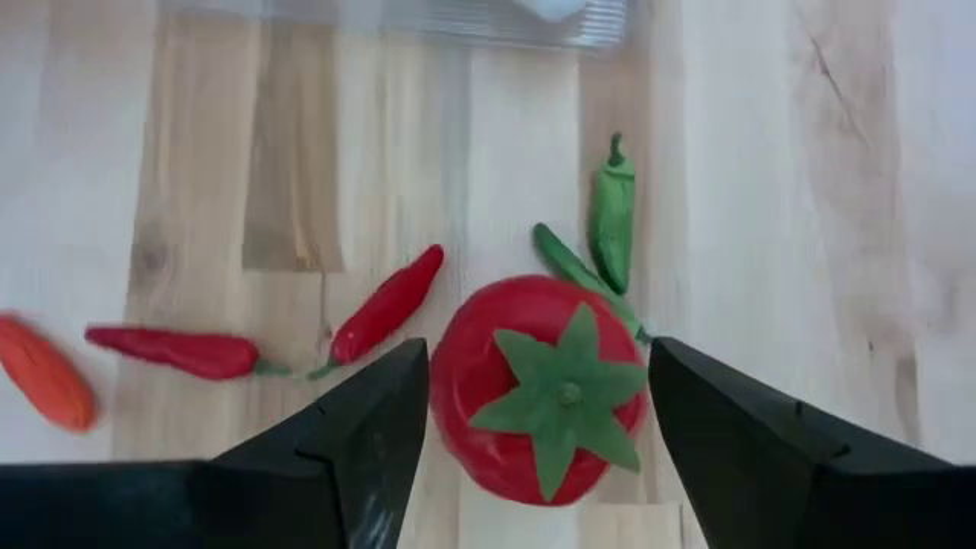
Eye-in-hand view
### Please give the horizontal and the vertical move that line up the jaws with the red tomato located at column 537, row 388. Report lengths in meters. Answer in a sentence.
Before approaching the red tomato located at column 537, row 388, the arm must first move 0.000 m to the left and 0.009 m down.

